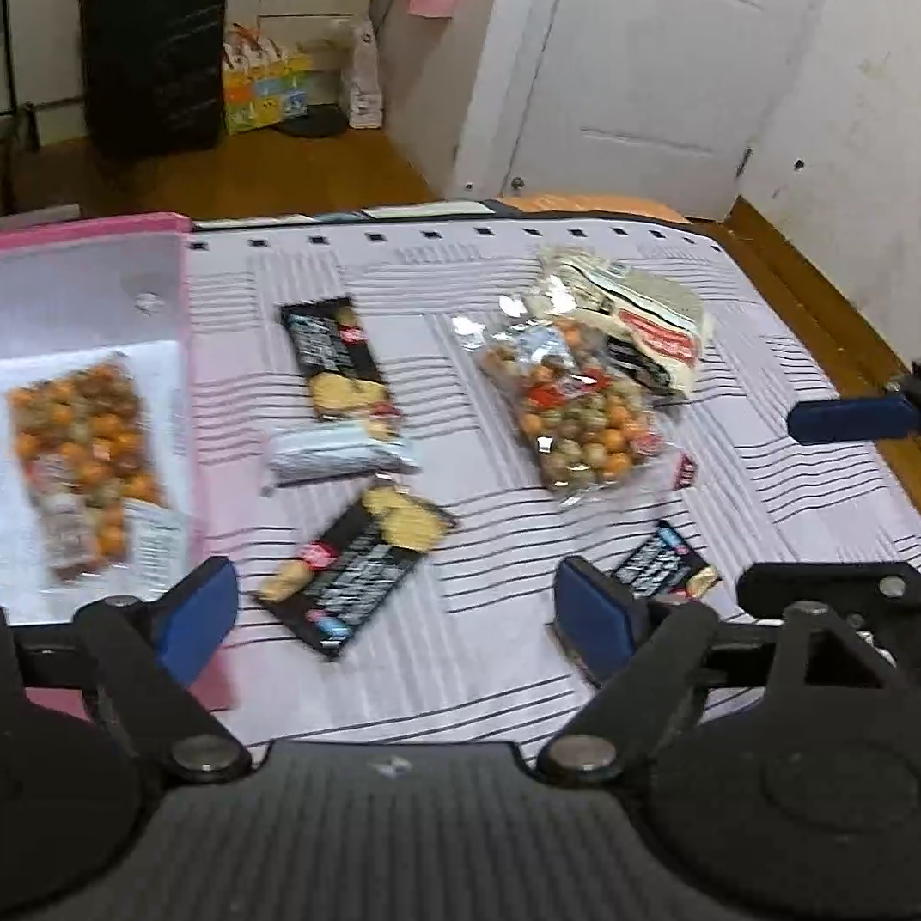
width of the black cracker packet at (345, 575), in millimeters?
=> 51
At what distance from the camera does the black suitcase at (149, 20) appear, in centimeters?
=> 118.6
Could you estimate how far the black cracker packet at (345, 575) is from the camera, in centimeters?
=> 33.7
